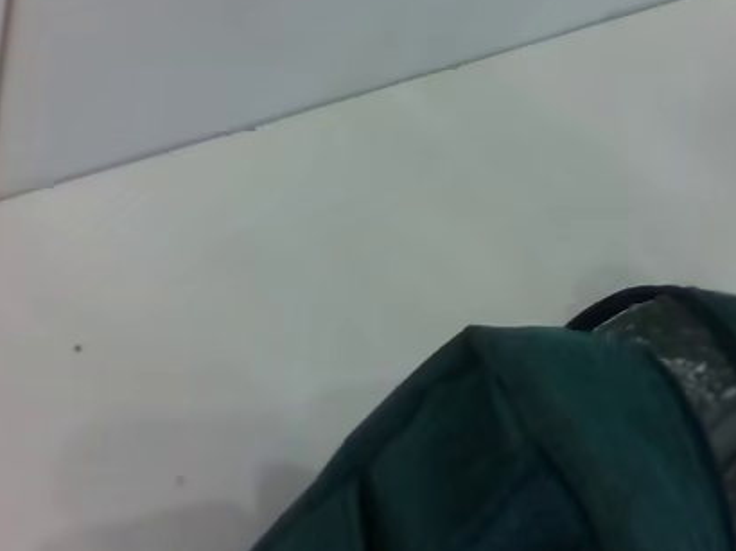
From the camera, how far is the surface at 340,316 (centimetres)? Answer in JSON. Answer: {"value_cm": 42.2}
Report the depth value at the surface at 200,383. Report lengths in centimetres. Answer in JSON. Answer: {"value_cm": 37.9}
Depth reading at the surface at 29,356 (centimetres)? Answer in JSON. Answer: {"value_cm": 36.3}
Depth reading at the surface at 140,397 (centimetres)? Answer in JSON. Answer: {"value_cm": 36.8}
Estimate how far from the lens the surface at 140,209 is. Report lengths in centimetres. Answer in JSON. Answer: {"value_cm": 42.1}
